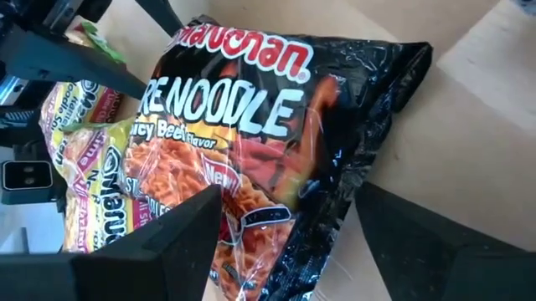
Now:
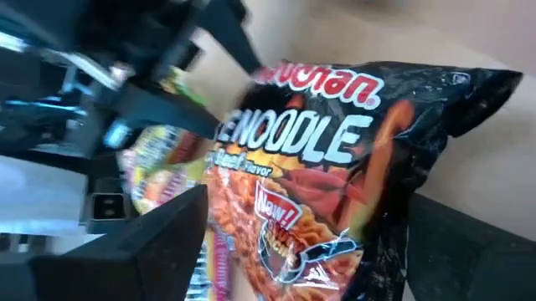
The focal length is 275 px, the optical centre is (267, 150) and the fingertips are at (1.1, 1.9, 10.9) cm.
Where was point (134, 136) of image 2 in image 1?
[36, 92]
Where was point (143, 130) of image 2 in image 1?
[53, 87]
